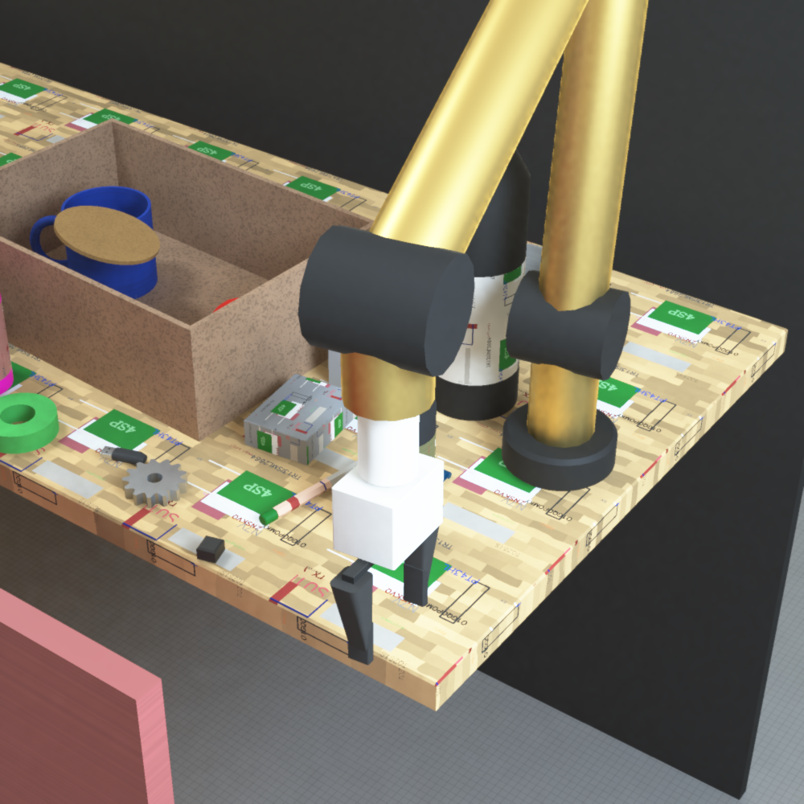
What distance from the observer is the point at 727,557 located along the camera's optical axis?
1.96m

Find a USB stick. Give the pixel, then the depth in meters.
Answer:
(123, 455), 1.434 meters

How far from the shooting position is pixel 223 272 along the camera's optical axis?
1.72 metres

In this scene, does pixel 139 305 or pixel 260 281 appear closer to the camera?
pixel 139 305

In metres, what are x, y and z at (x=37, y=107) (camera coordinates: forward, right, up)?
(2.071, -0.472, 0.382)

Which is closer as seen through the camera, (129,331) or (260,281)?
(129,331)

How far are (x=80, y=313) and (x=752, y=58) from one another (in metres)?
0.72

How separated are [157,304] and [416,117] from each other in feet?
1.48

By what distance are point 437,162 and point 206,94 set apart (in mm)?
1181

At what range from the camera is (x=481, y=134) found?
1.02 m

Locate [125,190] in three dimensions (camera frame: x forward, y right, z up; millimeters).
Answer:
(1684, -292, 222)

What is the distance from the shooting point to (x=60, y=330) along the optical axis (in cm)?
153.1

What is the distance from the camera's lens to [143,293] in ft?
5.49

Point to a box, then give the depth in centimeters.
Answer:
(298, 420), 144.8 centimeters

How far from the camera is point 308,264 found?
97.2cm

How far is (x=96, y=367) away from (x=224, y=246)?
26.5 cm

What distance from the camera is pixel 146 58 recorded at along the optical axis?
2158mm

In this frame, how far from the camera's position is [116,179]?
1793 mm
